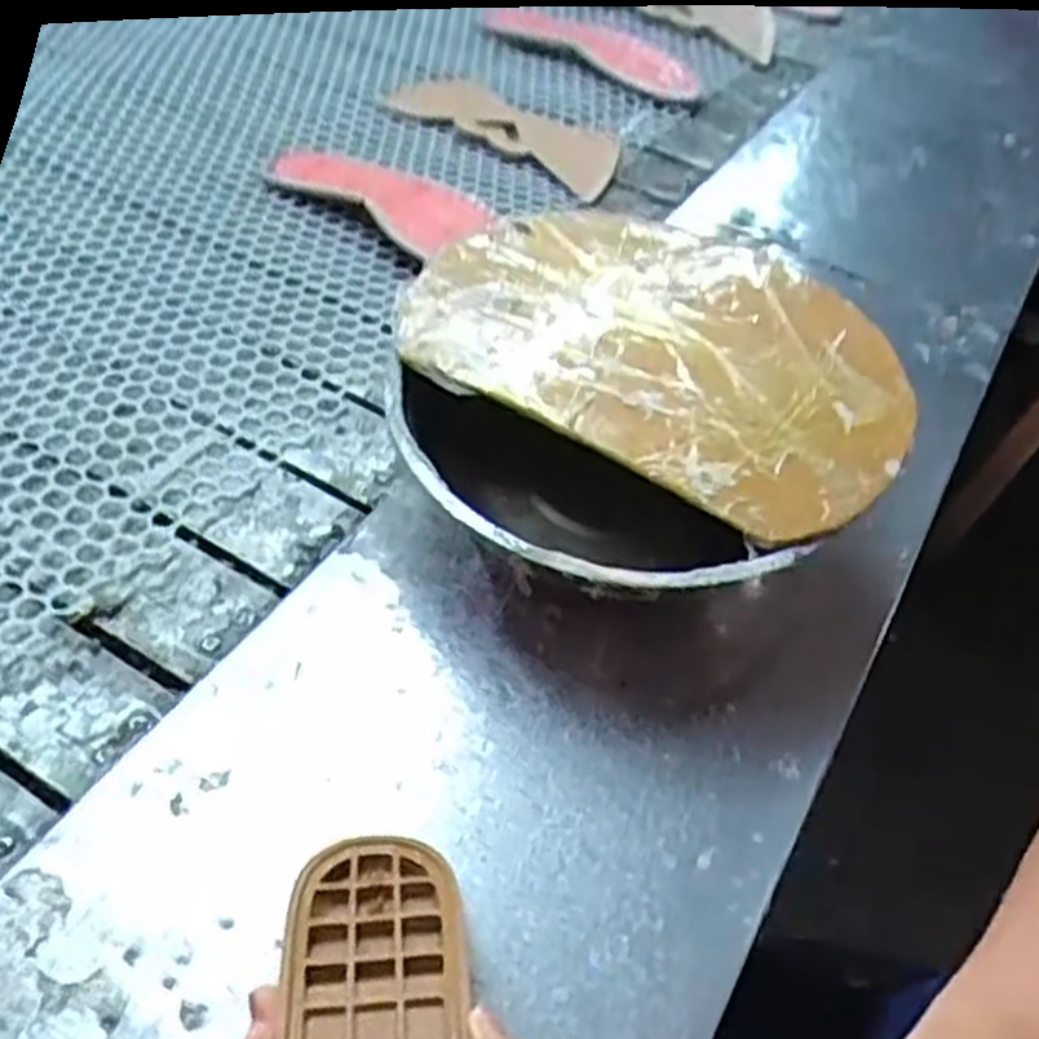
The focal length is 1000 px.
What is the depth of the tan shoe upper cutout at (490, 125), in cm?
84.3
